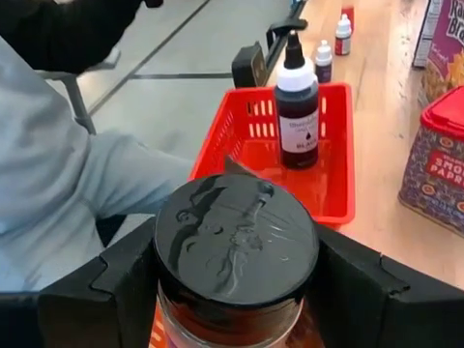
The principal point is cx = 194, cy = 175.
> quick one: x, y, z of the black-capped bottle from the camera in cm? axes x right, y down, z forward.
(8.1, -5.3, 24.5)
> From the gripper camera's point of view, where exactly is the black lid? Please answer with x, y, z in cm using the axes x right, y down, z forward.
(1.0, 1.8, 8.0)
